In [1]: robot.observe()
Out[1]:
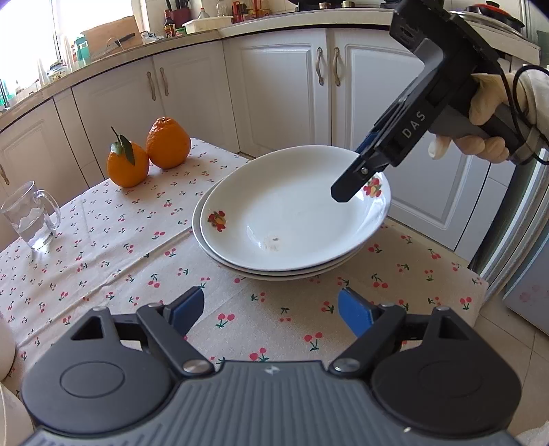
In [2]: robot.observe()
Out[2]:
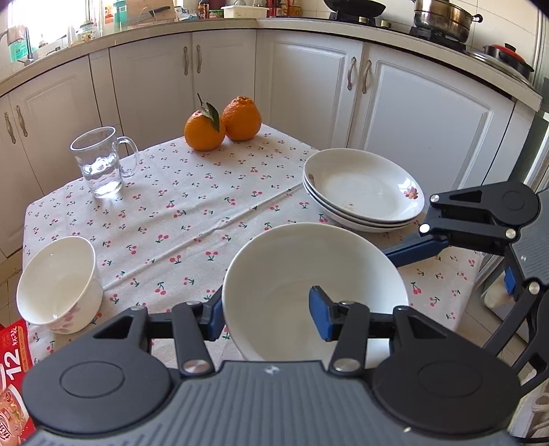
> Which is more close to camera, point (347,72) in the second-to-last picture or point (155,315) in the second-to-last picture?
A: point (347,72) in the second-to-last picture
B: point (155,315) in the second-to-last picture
B
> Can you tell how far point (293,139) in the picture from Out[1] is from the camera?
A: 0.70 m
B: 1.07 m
B
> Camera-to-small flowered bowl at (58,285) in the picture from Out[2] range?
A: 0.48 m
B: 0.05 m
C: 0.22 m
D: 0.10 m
C
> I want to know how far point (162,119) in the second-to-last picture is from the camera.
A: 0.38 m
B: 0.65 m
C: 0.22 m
A
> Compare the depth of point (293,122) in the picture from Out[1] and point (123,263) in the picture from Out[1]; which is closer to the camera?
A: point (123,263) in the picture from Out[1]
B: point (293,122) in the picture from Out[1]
A
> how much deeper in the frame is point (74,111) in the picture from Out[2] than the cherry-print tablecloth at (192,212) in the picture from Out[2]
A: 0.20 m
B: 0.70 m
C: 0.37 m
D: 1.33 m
C
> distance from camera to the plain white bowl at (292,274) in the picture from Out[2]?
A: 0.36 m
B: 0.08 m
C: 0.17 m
C
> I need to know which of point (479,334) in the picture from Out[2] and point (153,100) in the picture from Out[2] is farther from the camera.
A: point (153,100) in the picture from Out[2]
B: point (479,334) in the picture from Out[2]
A
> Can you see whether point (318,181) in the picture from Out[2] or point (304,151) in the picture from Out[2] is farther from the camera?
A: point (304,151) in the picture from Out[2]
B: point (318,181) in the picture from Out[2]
A
